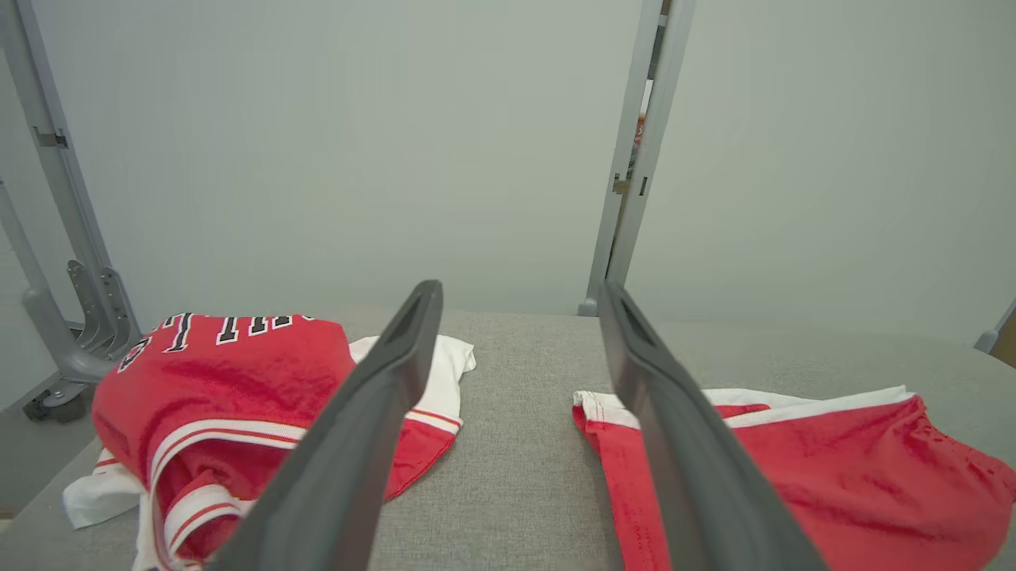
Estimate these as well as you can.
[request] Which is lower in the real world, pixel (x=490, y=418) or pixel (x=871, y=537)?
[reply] Pixel (x=490, y=418) is lower.
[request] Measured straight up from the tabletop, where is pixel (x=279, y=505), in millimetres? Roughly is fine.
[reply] Its height is 194 mm.
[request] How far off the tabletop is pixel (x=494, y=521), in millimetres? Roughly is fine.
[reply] Its height is 0 mm.
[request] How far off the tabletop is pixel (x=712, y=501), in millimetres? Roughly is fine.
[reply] It's 197 mm up.
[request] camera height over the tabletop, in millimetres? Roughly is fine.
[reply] The camera is at 248 mm.
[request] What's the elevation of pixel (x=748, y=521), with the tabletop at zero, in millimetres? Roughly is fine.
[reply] Its height is 198 mm.
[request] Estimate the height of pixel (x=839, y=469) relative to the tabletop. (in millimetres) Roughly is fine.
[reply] Its height is 26 mm.
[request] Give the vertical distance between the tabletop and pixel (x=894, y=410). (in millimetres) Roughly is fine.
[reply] Its height is 47 mm.
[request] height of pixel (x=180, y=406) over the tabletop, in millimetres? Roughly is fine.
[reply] Its height is 61 mm.
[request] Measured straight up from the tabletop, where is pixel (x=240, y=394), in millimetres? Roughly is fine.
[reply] It's 51 mm up.
